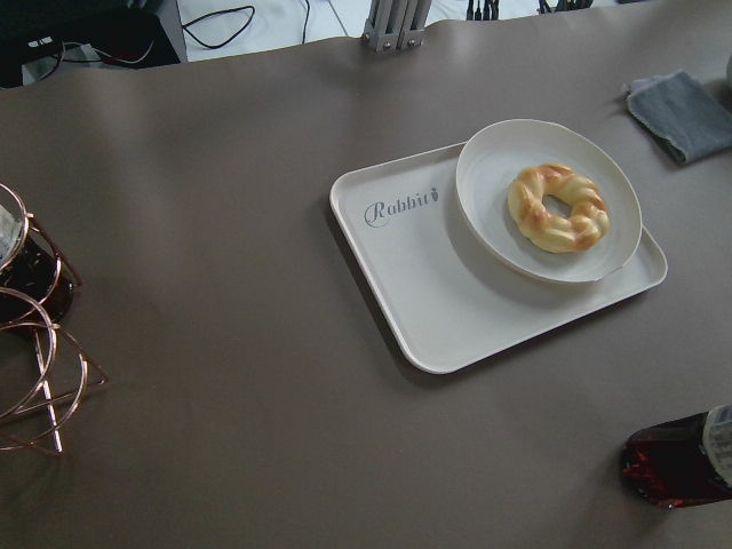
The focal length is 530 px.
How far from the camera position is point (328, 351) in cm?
46.0

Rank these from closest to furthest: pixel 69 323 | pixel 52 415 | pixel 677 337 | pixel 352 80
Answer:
pixel 52 415 → pixel 69 323 → pixel 677 337 → pixel 352 80

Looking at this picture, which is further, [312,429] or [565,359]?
[565,359]

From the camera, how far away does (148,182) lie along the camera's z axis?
1.644 ft

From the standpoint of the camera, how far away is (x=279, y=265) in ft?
1.599

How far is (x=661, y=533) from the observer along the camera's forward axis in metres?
0.443

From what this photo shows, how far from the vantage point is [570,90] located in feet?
2.201

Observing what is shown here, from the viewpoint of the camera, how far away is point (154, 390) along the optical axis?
16.54 inches

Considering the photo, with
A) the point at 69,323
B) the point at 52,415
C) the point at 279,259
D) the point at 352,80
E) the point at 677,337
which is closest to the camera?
the point at 52,415

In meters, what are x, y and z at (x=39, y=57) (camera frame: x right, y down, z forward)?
(-0.366, -0.246, 0.591)

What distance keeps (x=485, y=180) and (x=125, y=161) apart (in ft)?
1.187

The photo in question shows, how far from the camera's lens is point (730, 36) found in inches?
31.37

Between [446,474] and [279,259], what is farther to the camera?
[279,259]

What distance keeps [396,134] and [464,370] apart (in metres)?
0.269

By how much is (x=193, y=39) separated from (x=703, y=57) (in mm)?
721

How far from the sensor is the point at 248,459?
411 millimetres

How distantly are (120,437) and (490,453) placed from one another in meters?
0.294

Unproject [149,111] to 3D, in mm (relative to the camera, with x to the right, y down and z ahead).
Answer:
(-219, -168, 537)

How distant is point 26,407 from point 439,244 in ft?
1.232

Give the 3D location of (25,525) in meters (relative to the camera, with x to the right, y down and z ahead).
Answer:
(-0.236, 0.172, 0.366)

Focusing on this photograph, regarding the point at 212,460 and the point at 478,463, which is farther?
the point at 478,463

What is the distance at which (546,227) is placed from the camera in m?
0.523

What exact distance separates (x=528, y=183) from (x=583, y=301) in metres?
0.131
